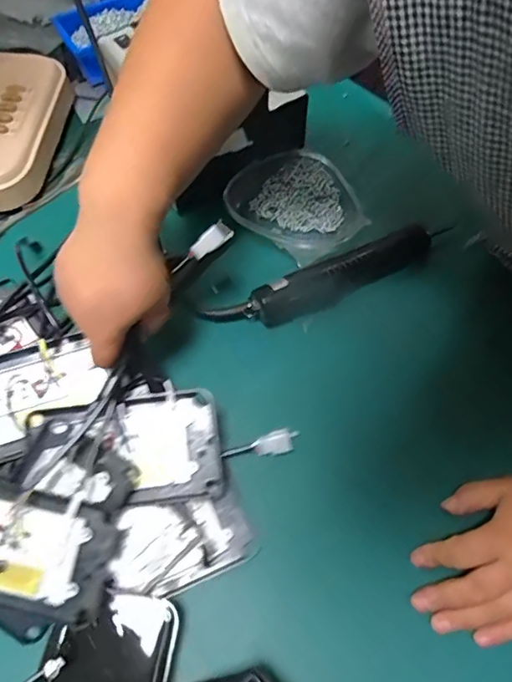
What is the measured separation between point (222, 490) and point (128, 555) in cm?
9.0

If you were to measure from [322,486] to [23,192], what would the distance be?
1.507 ft

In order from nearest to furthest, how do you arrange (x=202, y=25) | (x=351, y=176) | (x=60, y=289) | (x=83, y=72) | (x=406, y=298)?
(x=202, y=25)
(x=60, y=289)
(x=406, y=298)
(x=351, y=176)
(x=83, y=72)

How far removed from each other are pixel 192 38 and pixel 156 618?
42.8 centimetres

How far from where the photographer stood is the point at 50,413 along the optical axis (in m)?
0.437

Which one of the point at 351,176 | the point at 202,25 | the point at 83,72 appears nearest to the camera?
the point at 202,25

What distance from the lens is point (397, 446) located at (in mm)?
464

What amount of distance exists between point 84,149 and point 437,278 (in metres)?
0.460

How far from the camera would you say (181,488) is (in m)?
0.420

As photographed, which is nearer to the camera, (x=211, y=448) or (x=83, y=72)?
(x=211, y=448)

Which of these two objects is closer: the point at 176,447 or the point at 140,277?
the point at 140,277

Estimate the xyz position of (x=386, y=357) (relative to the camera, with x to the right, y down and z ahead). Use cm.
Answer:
(12.8, 1.6, 50.5)

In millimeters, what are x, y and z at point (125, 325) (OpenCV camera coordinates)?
(-100, -12, 391)

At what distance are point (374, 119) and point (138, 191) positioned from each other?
40.8 centimetres

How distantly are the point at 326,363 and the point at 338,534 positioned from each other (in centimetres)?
15.7

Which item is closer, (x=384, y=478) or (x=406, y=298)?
(x=384, y=478)

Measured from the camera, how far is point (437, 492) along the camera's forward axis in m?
0.452

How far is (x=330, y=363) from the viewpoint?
504 millimetres

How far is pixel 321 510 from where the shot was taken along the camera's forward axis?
0.442 m

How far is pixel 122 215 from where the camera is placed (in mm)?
360

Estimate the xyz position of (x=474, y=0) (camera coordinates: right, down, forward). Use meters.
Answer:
(0.104, -0.162, 0.244)

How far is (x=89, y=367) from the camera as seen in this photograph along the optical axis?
44.9 centimetres

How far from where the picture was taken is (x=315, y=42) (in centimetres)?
31.7
